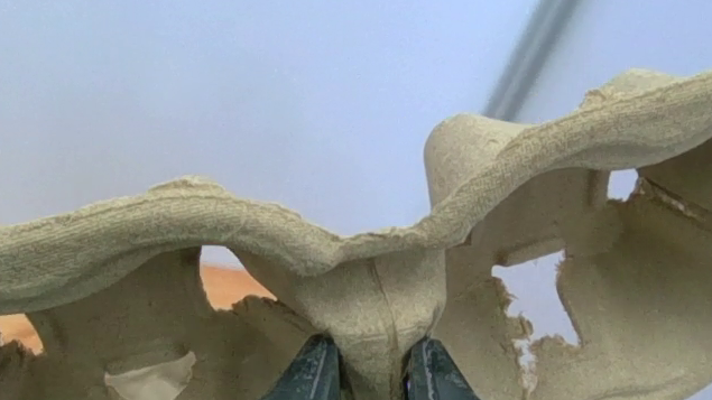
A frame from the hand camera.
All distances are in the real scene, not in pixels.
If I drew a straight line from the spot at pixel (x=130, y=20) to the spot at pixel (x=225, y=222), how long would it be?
626 mm

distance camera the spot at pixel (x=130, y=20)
692 mm

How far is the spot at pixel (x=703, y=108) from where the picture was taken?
133 mm

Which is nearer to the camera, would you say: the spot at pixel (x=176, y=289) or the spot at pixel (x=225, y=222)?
The spot at pixel (x=225, y=222)

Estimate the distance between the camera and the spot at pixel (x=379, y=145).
801 mm

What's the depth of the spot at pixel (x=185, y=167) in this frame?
798 mm

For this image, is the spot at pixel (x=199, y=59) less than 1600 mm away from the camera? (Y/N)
Y

